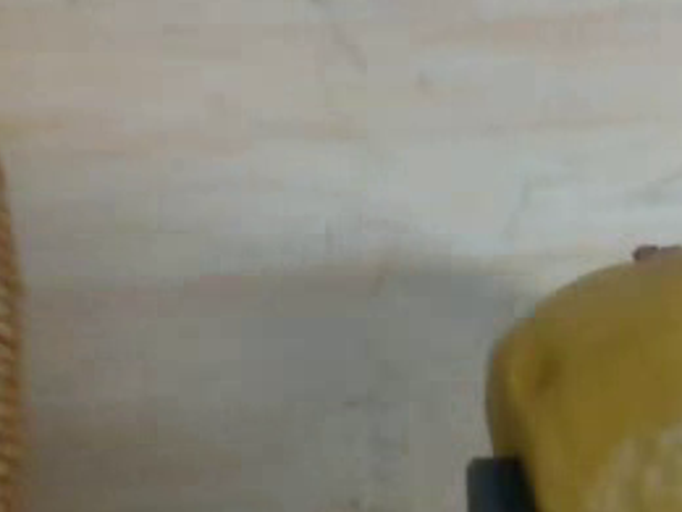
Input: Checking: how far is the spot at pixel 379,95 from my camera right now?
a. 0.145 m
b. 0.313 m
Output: b.
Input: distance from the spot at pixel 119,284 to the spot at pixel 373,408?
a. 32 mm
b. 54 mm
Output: b.
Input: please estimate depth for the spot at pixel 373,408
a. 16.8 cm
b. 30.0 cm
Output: b.
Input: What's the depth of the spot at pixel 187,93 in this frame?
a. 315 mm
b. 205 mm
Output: a.
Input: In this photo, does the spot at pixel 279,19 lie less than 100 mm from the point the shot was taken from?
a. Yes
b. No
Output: b.
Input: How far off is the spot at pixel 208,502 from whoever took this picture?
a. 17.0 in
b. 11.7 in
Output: b.
